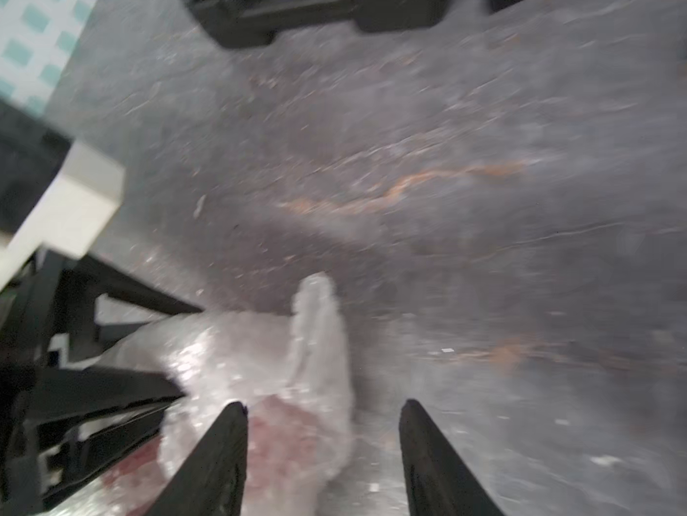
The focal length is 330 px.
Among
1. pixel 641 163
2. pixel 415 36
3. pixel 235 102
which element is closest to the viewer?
pixel 641 163

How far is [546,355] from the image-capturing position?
7.24 inches

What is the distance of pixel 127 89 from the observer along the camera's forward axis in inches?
16.62

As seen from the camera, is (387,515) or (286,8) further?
(286,8)

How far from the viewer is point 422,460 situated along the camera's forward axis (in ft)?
0.26

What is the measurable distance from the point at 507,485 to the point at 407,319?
0.298 feet

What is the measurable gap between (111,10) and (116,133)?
26.0 centimetres

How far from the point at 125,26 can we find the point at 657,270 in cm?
66.3

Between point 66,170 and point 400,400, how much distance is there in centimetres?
19.5

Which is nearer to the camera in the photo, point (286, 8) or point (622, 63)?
point (622, 63)

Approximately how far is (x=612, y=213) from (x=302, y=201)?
201mm

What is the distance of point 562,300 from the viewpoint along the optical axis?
7.37 inches

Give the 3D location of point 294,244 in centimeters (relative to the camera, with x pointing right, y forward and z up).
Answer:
(-4.1, 26.3, 1.1)

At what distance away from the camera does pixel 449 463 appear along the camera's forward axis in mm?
74

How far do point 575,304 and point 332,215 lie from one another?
16.0 centimetres

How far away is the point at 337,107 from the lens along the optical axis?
27.3cm

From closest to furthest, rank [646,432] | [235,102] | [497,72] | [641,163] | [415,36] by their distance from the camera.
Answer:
1. [646,432]
2. [641,163]
3. [497,72]
4. [415,36]
5. [235,102]

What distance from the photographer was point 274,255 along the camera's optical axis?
0.27 m

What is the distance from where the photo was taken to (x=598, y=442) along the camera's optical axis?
0.554 ft

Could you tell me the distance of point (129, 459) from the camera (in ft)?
0.52

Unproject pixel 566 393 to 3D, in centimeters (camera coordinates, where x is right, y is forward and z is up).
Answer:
(11.3, 17.7, -6.3)

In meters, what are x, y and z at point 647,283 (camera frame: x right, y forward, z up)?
(0.152, 0.176, -0.012)

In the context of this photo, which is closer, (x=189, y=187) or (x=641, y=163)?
(x=641, y=163)
